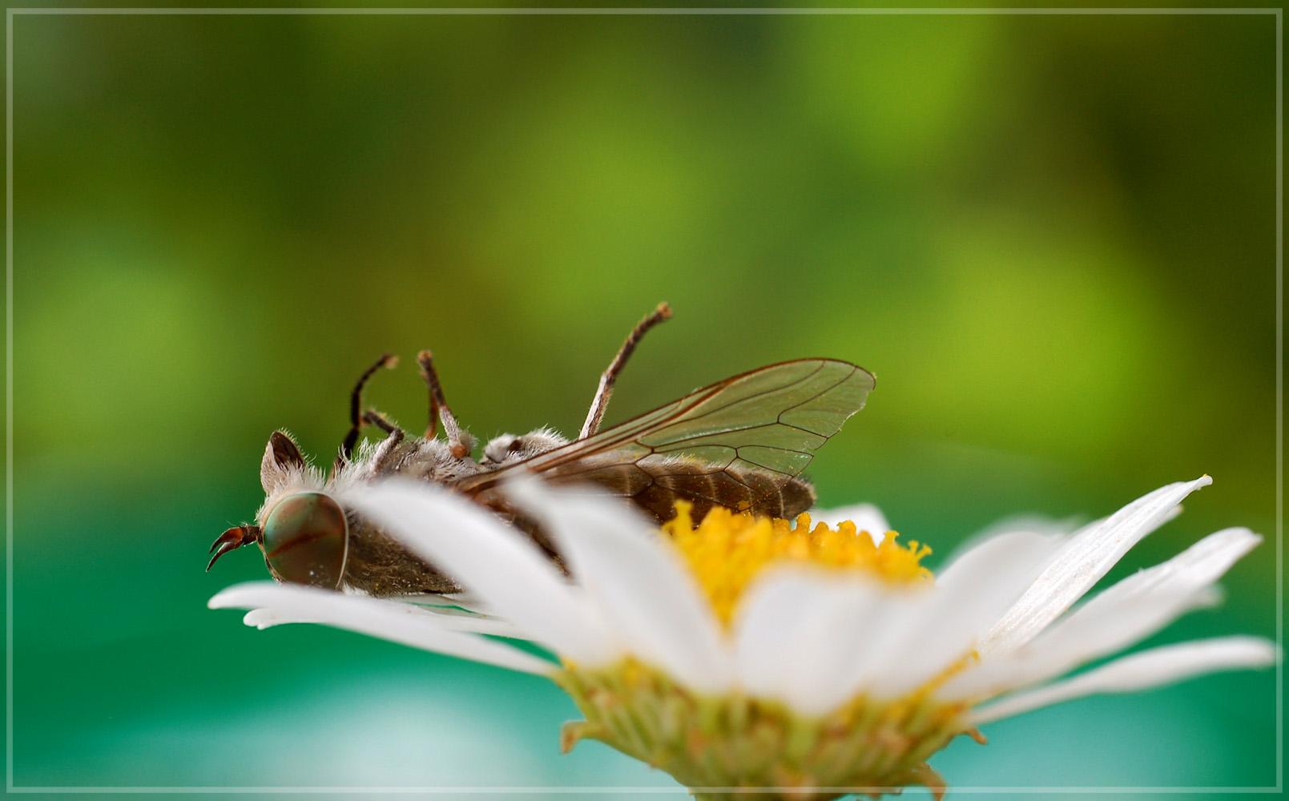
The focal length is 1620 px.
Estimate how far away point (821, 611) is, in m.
0.04
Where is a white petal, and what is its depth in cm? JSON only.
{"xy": [374, 622], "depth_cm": 4.3}
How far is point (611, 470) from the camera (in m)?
0.05
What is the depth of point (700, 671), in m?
0.04
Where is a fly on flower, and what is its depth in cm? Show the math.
Pixel: (619, 459)
Opposite edges: (211, 546), (861, 407)
Apparent size = √((861 − 211)² + (546 − 407)²) = 665 px
Physical size ≈ 2.0 cm
Depth = focal length × physical size ÷ apparent size = 1620 × 2.0 ÷ 665 = 4.9 cm
